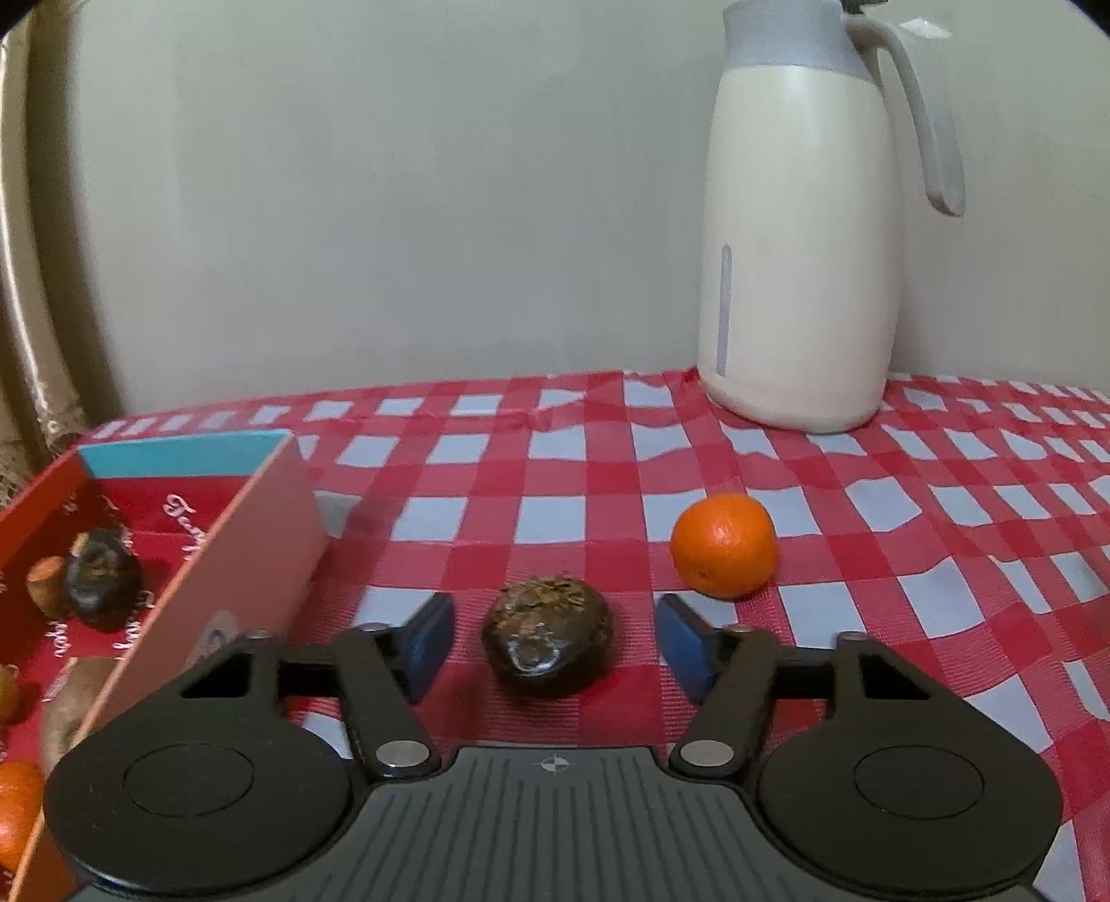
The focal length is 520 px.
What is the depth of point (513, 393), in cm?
34.9
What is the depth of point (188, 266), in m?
0.369
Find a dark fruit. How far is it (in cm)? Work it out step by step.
Location: (549, 628)
Opposite edges: (481, 636), (611, 636)
Apparent size = 611 − 481 = 130 px
Actual size ≈ 4.0 cm
Depth = focal length × actual size / apparent size = 520 × 4.0 / 130 = 16.0 cm
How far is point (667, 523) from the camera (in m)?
0.222
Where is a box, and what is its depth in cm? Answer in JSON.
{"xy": [214, 568], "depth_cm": 13.4}
